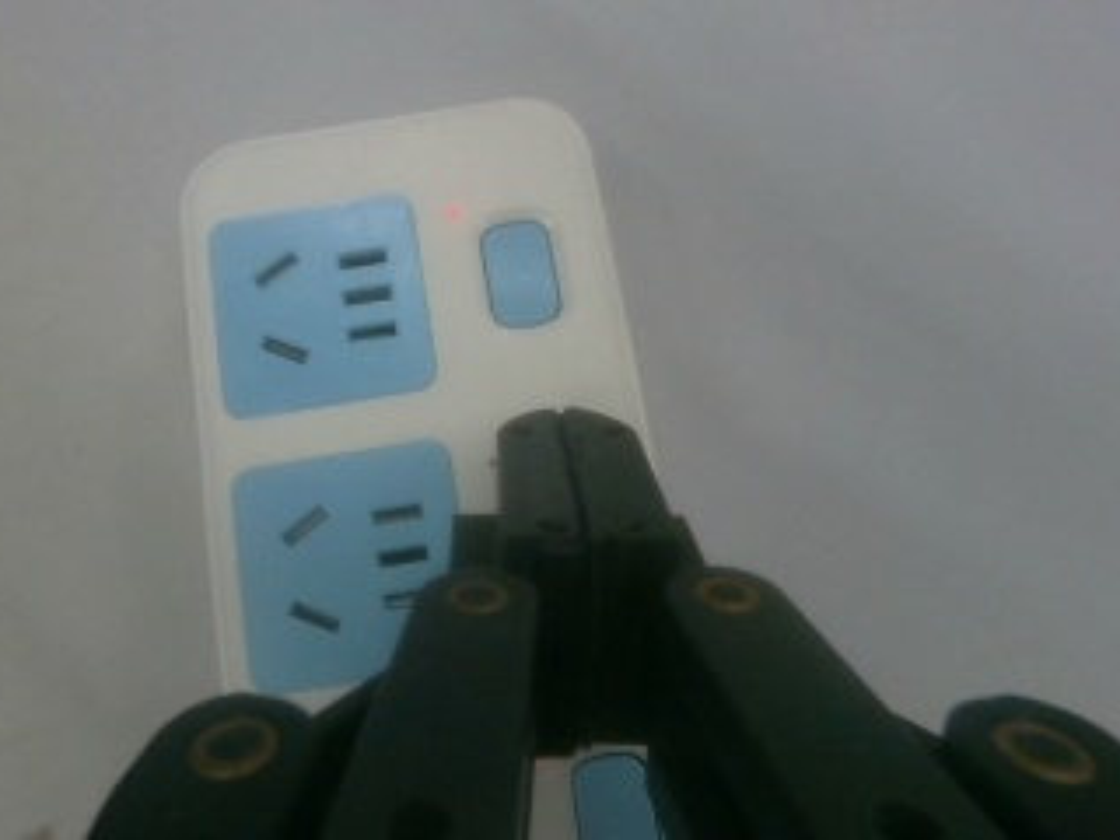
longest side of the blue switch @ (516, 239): 0.02 m
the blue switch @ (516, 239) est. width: 0.01 m
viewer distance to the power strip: 0.12 m
